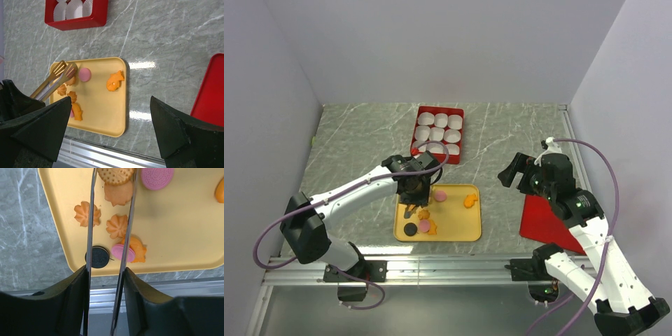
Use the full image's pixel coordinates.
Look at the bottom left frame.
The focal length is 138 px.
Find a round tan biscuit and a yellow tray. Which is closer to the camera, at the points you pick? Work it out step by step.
Round tan biscuit: pixel (115, 175), depth ~ 17.5 cm
Yellow tray: pixel (174, 238), depth ~ 24.4 cm
Compare the depths: 17.5 < 24.4
Answer: round tan biscuit
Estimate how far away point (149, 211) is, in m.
0.22
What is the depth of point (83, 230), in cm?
23.8
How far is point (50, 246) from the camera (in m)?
0.26
